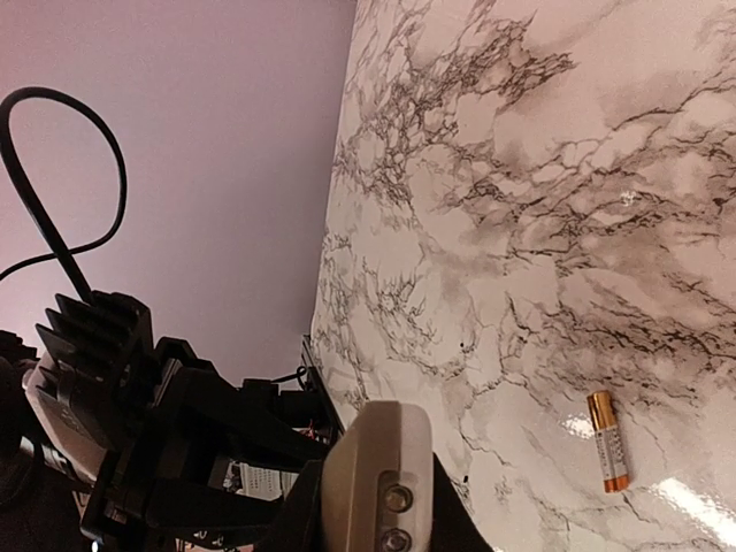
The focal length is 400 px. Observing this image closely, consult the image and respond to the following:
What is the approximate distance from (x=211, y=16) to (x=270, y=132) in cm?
27.7

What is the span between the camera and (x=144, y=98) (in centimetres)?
61.9

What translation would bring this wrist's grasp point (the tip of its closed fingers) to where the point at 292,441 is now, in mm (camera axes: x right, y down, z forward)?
(-29, 17, 56)

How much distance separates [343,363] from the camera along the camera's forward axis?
0.525m

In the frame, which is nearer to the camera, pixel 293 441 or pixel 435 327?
pixel 293 441

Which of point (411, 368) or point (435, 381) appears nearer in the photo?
point (435, 381)

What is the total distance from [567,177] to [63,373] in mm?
212

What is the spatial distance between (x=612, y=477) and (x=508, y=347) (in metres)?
0.100

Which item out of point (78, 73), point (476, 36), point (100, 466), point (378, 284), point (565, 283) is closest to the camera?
point (100, 466)

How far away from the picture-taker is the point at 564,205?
17.6cm

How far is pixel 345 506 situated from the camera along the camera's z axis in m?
0.061

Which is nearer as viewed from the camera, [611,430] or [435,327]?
[611,430]

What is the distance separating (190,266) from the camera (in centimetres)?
70.4

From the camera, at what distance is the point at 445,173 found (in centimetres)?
29.5

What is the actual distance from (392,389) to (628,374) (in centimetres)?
25.2

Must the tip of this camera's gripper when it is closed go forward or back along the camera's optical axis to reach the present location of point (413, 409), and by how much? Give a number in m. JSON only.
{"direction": "back", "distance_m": 0.020}

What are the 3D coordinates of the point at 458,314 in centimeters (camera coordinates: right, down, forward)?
(6.8, 2.8, 26.5)

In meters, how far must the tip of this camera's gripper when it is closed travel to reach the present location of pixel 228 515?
0.069

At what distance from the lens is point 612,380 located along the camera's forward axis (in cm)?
14.0

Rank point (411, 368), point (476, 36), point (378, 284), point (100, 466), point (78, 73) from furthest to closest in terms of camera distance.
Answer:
point (78, 73) > point (378, 284) > point (411, 368) > point (476, 36) > point (100, 466)

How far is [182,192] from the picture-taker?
2.217 ft

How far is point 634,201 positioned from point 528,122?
90mm

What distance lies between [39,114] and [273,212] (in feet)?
1.732

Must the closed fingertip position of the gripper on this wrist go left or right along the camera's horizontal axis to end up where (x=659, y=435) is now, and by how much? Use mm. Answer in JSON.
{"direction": "right", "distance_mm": 112}

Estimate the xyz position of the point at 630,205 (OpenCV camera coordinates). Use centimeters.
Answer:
(11.3, -2.8, 13.7)

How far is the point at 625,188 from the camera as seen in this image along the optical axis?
140 mm

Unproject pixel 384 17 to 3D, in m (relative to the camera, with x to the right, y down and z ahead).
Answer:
(0.036, -0.351, 0.468)
